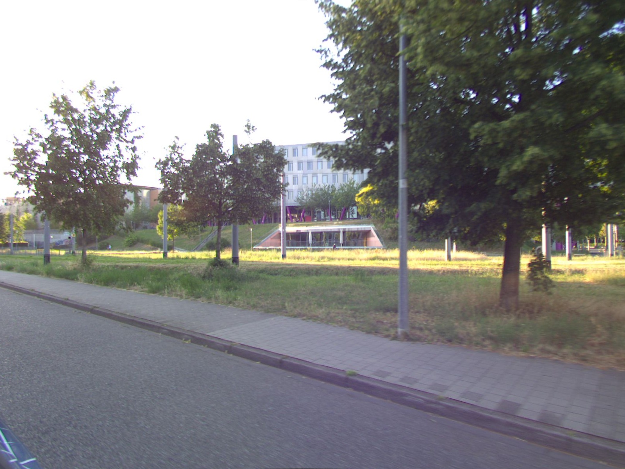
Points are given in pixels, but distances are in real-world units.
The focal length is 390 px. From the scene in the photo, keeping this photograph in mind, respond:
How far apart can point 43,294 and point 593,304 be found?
13.9 meters

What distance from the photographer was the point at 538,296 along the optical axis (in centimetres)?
736

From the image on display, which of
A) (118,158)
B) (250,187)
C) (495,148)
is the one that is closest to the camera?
(495,148)

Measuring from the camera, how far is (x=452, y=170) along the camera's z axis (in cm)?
614

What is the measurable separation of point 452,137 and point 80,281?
45.0ft

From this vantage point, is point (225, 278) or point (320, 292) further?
point (225, 278)

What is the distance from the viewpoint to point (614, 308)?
763 centimetres

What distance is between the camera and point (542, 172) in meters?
5.30

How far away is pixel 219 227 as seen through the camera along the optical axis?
14.7m

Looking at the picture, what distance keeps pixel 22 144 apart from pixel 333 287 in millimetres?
13918

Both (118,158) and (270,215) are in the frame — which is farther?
(118,158)

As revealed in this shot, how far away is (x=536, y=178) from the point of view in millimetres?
5196

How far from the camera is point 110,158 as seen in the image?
18796 mm

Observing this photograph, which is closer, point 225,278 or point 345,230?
point 225,278

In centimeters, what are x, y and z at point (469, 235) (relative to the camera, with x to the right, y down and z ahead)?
(296, 1, 744)

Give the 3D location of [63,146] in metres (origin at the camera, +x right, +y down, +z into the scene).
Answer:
(-10.13, -3.48, 15.66)

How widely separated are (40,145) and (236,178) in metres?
9.78

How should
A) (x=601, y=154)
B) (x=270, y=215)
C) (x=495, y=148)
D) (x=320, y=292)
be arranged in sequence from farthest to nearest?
(x=270, y=215) → (x=320, y=292) → (x=495, y=148) → (x=601, y=154)

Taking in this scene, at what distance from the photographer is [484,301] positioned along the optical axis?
7.42 metres

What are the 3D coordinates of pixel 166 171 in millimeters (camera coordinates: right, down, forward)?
(-5675, -2363, 15001)

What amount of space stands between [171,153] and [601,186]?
13467 mm

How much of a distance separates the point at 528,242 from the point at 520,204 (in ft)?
2.09

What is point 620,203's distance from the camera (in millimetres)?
5484
